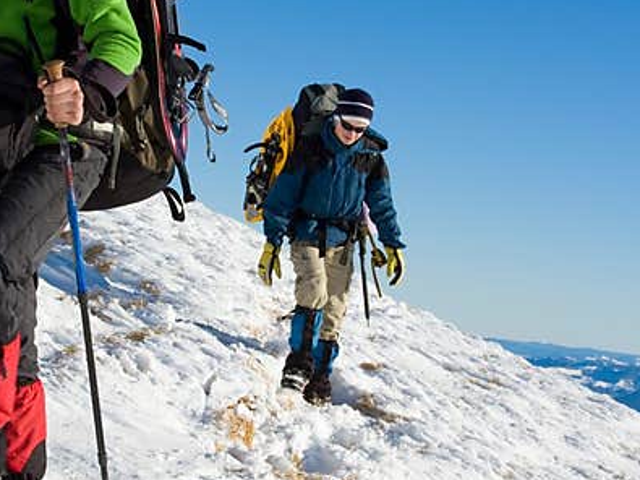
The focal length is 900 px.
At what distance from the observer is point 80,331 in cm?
741

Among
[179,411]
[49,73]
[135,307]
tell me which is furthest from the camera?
[135,307]

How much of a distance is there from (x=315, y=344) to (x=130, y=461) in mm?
3757

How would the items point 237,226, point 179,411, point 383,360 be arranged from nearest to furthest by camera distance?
1. point 179,411
2. point 383,360
3. point 237,226

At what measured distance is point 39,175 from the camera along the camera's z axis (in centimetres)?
346

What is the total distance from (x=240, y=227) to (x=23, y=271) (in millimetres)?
15296

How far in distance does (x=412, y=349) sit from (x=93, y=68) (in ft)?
30.6

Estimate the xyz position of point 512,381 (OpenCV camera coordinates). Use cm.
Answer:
(259, 193, 1253)

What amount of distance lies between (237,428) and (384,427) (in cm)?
173

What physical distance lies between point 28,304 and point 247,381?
4.45 m

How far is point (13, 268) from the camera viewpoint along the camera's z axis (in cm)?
329

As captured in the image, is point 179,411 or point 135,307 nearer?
point 179,411

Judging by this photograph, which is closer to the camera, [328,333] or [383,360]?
[328,333]

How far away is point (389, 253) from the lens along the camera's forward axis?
9.46 metres

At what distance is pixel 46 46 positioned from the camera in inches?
137

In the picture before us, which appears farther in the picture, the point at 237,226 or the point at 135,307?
the point at 237,226

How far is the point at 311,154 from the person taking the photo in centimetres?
893

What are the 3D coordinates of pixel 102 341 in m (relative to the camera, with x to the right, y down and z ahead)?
(-1.85, 0.86, 7.52)

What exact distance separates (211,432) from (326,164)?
128 inches

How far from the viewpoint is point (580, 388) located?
47.0ft

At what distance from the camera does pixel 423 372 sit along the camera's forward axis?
10.9m

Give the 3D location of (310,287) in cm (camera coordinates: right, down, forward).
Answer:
(-11, 47, 888)

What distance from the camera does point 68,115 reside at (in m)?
3.20
